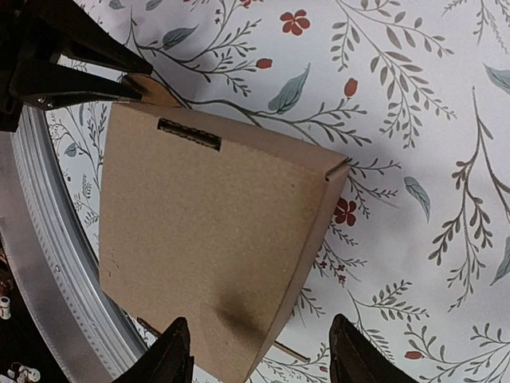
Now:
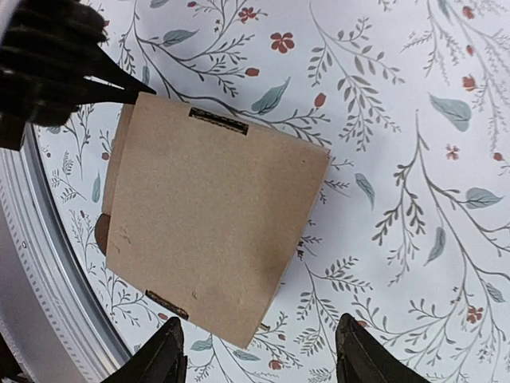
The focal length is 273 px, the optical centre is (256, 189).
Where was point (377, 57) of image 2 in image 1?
[414, 25]
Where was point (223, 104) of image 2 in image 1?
[235, 107]
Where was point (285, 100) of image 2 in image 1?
[308, 93]
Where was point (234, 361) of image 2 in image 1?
out of view
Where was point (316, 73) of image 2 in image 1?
[342, 54]
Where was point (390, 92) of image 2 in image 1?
[437, 67]
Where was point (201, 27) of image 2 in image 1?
[200, 21]
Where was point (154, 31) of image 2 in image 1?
[153, 35]
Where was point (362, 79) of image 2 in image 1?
[399, 55]
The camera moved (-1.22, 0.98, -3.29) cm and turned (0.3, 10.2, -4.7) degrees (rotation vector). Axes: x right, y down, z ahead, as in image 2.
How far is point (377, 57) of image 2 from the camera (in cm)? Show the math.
Match in image 1: (414, 25)
Lens distortion: too large to triangulate
Estimated depth ≈ 14.8 cm
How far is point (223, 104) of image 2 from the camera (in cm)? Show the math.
Match in image 1: (235, 107)
Lens distortion: small
With the camera's turn undone = (235, 107) rotated by (-0.3, -10.2, 4.7) degrees = (192, 103)
Parallax in x = 192 - 223 = -31 px
Pixels from centre = 192 - 256 = -64 px
Depth = (focal length · move right - pixels from centre · move ahead) / parallax = (273 · (-1.22) - (-64) · (-3.29)) / (-31) = (-333.06 - 210.56) / (-31) = -543.62 / (-31) = 17.5 cm
